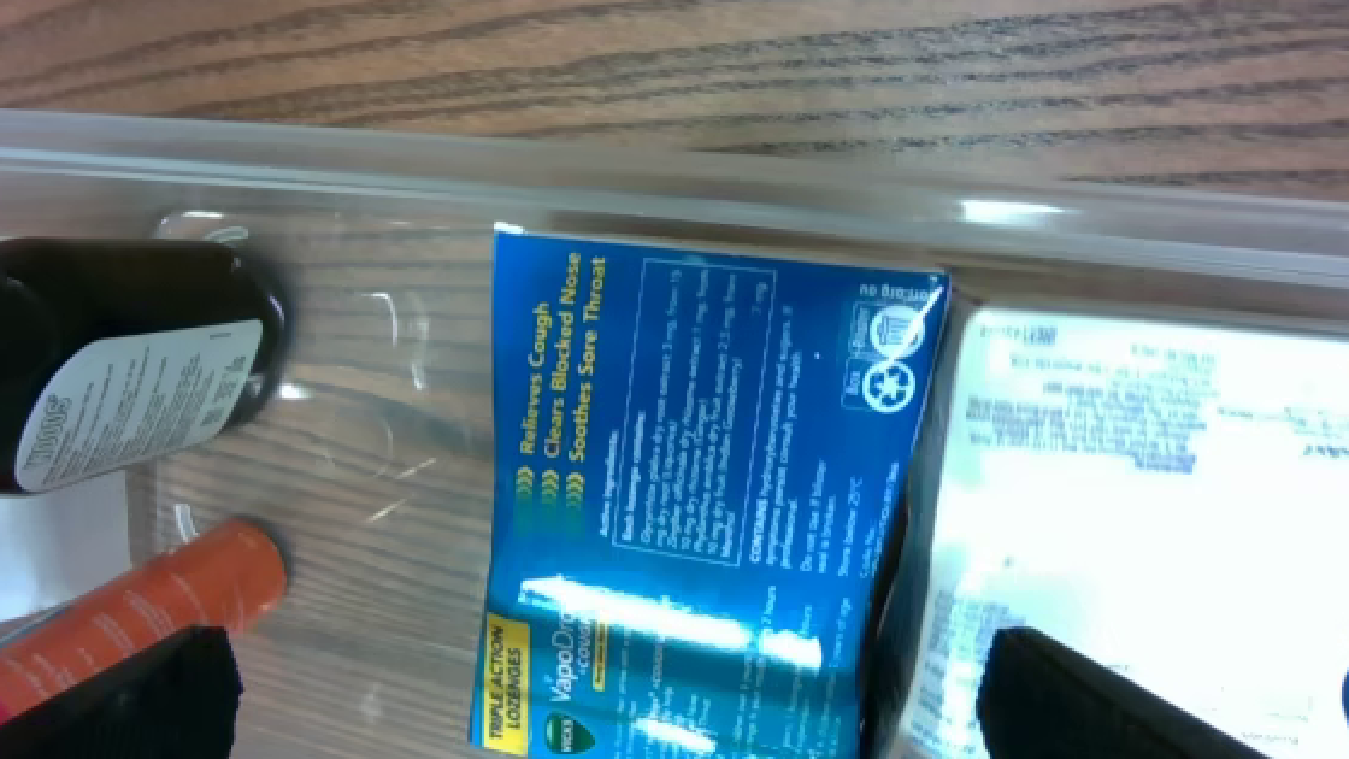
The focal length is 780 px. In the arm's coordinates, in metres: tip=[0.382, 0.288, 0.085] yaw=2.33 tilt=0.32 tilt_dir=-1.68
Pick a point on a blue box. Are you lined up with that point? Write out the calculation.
Blue box: at (714, 377)
Where the gripper would land: (656, 523)
Error right in the image ≈ 0.010 m
Error up in the image ≈ 0.028 m
Image right, in the arm's axes = (cos(yaw), sin(yaw)) = (cos(2.33), sin(2.33)) = (-0.688, 0.725)
Image up, in the arm's axes = (-sin(yaw), cos(yaw)) = (-0.725, -0.688)
Move = error right * image right + error up * image up = 0.010 * (-0.688, 0.725) + 0.028 * (-0.725, -0.688) = (-0.027, -0.012) m
Goal = tip + move = (0.382, 0.288) + (-0.027, -0.012) = (0.355, 0.276) m
Distance to move = sqrt((-0.027)^2 + (-0.012)^2) = 0.030 m
Lined up (within 0.02 m)? 0.030 >= 0.02, so no
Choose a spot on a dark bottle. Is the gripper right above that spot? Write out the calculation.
Dark bottle: at (51, 360)
Where the gripper would land: (656, 523)
Error right in the image ≈ -0.105 m
Error up in the image ≈ 0.030 m
Image right, in the arm's axes = (cos(yaw), sin(yaw)) = (cos(2.33), sin(2.33)) = (-0.688, 0.725)
Image up, in the arm's axes = (-sin(yaw), cos(yaw)) = (-0.725, -0.688)
Move = error right * image right + error up * image up = -0.105 * (-0.688, 0.725) + 0.030 * (-0.725, -0.688) = (0.050, -0.097) m
Goal = tip + move = (0.382, 0.288) + (0.050, -0.097) = (0.432, 0.191) m
Distance to move = sqrt(0.050^2 + (-0.097)^2) = 0.109 m
Lined up (within 0.02 m)? 0.109 >= 0.02, so no
